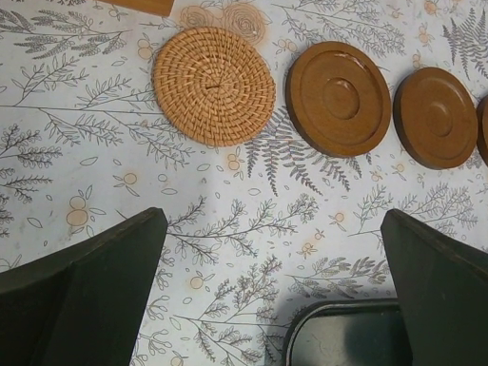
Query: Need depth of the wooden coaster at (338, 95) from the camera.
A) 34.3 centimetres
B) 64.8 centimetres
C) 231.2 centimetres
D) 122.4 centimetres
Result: A) 34.3 centimetres
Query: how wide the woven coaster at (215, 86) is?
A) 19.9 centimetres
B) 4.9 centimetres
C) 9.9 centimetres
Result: C) 9.9 centimetres
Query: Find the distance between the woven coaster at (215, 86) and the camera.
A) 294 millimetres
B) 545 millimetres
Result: A) 294 millimetres
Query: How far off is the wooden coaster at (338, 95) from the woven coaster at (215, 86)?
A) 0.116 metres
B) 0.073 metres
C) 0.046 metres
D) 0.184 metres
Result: A) 0.116 metres
